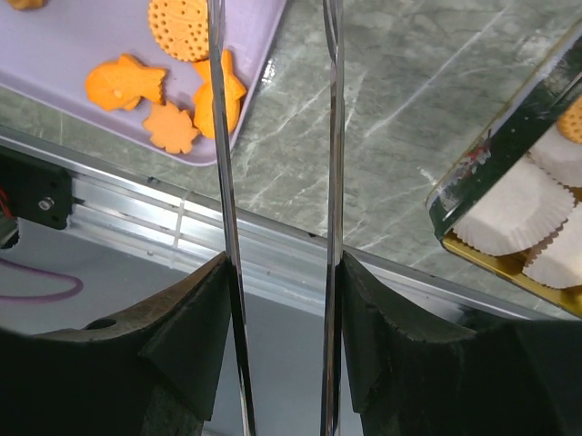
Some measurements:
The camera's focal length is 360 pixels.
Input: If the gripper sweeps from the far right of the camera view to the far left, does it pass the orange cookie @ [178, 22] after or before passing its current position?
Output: After
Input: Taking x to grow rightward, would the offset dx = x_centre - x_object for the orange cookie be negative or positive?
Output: Positive
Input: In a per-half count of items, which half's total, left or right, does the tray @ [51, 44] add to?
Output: Left
